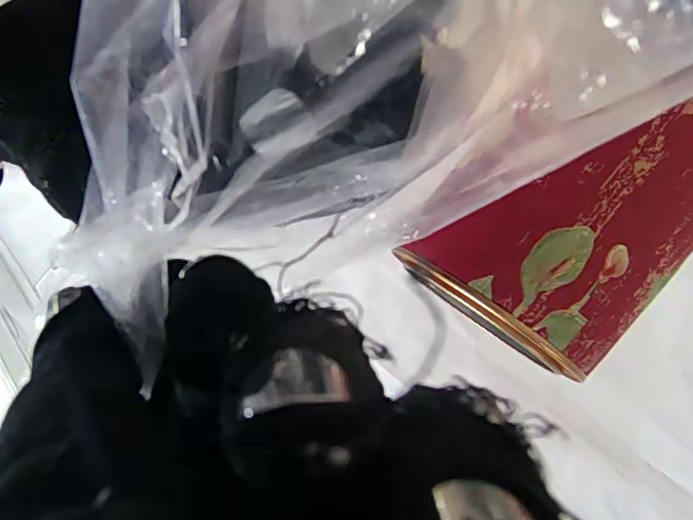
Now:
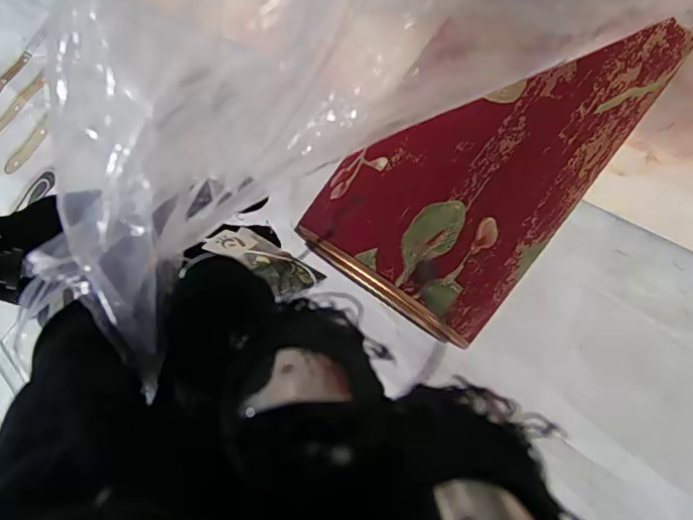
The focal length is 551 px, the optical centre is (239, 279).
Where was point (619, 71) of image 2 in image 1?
out of view
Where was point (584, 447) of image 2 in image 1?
[690, 485]
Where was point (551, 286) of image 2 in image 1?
[650, 308]
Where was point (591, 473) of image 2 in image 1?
out of view
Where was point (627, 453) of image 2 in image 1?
out of view
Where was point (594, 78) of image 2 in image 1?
out of view
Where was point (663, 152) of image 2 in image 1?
out of view
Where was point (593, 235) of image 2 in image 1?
out of view
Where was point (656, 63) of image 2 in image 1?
out of view
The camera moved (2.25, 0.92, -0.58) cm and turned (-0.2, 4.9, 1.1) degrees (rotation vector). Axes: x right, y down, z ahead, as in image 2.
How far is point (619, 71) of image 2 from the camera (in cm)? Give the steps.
In image 1: out of view, so can't triangulate
Depth by eye ≈ 21.7 cm
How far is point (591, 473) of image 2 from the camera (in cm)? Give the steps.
In image 1: out of view, so can't triangulate
Depth by eye ≈ 39.6 cm
